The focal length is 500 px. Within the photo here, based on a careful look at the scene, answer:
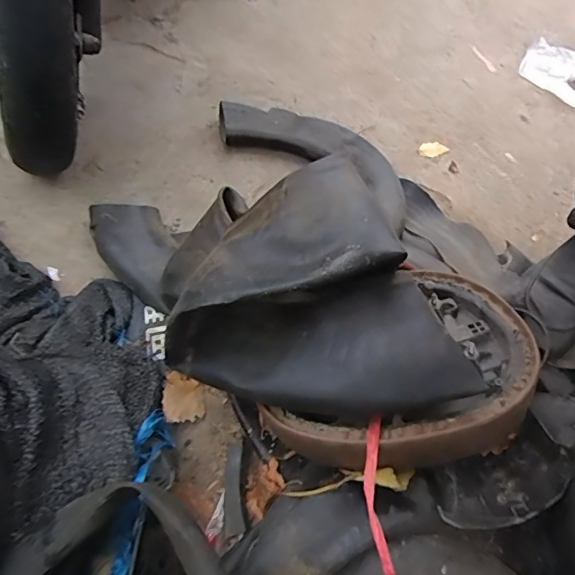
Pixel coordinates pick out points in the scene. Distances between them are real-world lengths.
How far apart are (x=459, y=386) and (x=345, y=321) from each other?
0.113 m

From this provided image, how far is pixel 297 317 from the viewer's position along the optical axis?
465 mm

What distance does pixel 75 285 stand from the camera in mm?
653

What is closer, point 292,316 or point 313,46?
point 292,316

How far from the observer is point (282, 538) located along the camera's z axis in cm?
43.2

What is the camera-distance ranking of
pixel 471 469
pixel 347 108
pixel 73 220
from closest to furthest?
pixel 471 469 → pixel 73 220 → pixel 347 108

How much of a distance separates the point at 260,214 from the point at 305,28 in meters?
0.708

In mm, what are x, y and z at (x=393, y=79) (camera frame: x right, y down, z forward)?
(198, -385, 922)

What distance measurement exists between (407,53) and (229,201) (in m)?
0.621

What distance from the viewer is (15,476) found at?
43.9 centimetres

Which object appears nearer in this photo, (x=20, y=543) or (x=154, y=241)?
(x=20, y=543)

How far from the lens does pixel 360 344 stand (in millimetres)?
425

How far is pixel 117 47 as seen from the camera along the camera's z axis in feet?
3.004

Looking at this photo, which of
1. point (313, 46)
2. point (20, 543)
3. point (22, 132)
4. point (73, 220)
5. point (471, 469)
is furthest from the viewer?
point (313, 46)

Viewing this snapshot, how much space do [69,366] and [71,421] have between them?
63 millimetres

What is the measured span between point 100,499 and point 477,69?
3.128 ft

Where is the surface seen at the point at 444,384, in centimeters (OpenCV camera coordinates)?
(13.3, 8.2, 41.0)

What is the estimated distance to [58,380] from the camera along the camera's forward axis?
20.61 inches

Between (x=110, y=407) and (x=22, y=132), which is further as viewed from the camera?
(x=22, y=132)

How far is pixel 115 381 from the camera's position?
539 mm

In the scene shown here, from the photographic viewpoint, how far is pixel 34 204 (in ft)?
2.398

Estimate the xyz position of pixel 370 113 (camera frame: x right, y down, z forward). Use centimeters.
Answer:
(14.4, -29.8, 85.9)

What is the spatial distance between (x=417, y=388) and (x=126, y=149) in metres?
0.612
